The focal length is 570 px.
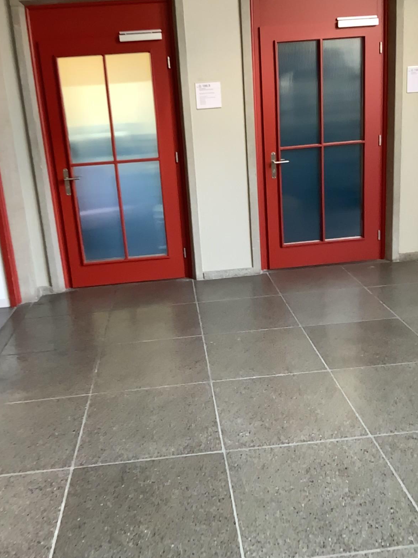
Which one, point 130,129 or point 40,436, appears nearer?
point 40,436

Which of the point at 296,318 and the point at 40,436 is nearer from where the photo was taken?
the point at 40,436

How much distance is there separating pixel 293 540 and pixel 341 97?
12.5 feet

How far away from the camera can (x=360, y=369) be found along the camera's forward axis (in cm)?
332

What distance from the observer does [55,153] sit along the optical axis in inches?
190

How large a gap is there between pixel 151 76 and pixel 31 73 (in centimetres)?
98

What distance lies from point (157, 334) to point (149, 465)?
1.49 meters

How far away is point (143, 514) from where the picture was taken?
90.2 inches

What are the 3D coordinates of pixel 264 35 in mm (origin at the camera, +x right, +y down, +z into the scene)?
(461, -2033, 4701)

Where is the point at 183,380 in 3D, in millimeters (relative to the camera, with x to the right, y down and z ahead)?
(-145, 584, 3333)

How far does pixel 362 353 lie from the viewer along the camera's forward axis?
352 centimetres

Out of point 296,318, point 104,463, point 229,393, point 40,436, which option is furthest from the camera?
point 296,318

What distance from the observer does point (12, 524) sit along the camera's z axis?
2289 mm

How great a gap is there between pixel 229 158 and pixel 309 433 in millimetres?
2800

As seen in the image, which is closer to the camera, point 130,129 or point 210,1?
point 210,1

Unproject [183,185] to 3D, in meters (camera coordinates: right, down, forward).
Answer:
(-0.22, -0.81, 4.93)

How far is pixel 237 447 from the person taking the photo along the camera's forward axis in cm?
267

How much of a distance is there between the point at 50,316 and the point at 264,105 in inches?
98.5

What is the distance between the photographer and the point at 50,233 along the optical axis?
4975mm

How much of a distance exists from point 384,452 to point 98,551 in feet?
4.18

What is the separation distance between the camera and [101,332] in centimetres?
412

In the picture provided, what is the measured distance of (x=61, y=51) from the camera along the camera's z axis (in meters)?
4.60

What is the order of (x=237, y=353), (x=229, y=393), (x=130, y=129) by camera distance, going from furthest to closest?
(x=130, y=129)
(x=237, y=353)
(x=229, y=393)
